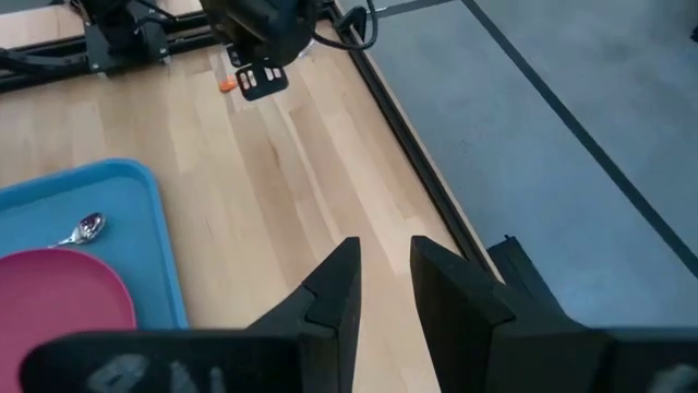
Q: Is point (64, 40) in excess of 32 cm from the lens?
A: Yep.
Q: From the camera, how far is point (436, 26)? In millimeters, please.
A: 1884 mm.
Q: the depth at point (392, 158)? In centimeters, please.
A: 56.1 cm.
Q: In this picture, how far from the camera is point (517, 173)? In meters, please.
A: 1.510 m.
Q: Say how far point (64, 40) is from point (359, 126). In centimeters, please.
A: 53.0 cm.
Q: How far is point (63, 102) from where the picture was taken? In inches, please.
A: 22.5 in.
